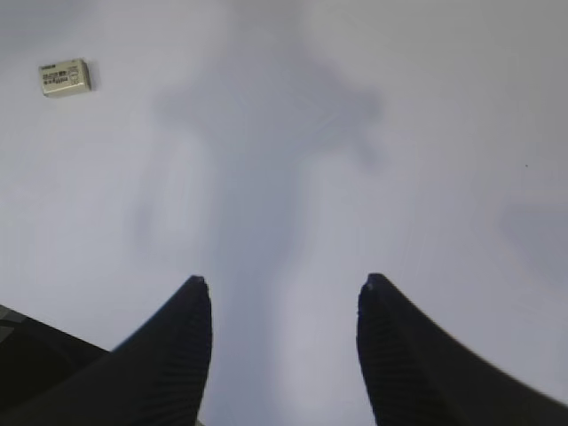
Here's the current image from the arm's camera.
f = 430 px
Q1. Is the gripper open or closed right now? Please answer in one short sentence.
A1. The gripper is open, with a clear gap between its two fingers.

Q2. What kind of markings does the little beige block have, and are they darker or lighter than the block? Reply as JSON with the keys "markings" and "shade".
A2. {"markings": "small printed-looking marks", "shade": "darker"}

Q3. I'm wondering how far the eraser at 66,78 is from point 552,228. Use centimetres. Number only.
A3. 38.2

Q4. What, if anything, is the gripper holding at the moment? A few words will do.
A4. Nothing, it's empty

Q5. What is the distance between the camera and point 218,231 in centimetres? Number only.
A5. 33.5

Q6. Could you tell me how far apart point 143,178 and point 536,344 really are in centimetres? Number only.
A6. 32.3

